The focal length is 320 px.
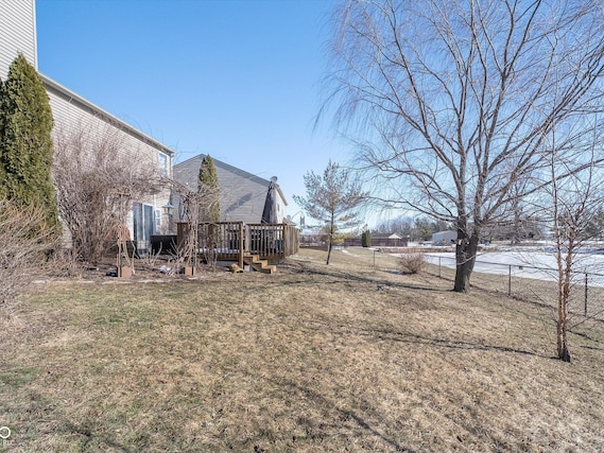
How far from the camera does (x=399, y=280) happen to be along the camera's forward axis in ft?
33.2

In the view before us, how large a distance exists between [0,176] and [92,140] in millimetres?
3179

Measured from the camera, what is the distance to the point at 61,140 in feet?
27.9

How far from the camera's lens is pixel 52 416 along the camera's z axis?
8.15 ft

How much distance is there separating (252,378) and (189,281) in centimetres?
418

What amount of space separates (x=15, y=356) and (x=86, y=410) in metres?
1.33

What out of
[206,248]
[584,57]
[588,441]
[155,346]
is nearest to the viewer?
[588,441]

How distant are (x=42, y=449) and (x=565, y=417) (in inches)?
178

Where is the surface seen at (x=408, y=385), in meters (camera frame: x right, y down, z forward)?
(1.17, 1.75, 3.47)

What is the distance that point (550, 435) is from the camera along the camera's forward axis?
287 cm

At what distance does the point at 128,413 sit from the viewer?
262 cm

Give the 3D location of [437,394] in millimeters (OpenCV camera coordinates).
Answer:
(1459, 1796, 3364)

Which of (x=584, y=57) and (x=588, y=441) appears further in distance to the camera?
(x=584, y=57)

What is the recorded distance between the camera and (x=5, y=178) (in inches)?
266

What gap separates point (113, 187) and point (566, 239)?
8.41 m

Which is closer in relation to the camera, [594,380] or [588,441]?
[588,441]

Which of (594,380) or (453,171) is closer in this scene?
(594,380)

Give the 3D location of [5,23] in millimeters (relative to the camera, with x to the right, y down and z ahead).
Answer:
(-7392, -5068, 8187)

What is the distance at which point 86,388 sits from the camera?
2.86 m

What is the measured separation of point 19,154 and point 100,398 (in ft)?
21.5

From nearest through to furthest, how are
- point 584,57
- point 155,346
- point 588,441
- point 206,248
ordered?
point 588,441 → point 155,346 → point 584,57 → point 206,248

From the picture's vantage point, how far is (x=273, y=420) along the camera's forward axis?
8.91 feet

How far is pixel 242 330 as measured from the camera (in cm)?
449
